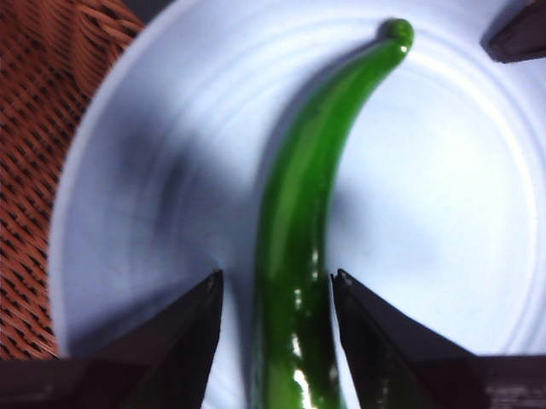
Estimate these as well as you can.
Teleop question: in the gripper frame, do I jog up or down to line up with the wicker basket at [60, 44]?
up

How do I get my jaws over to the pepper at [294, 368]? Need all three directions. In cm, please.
right by 0.5, down by 1.9, back by 1.9

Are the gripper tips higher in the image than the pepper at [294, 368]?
yes

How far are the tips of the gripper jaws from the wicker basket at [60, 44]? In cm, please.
15.9

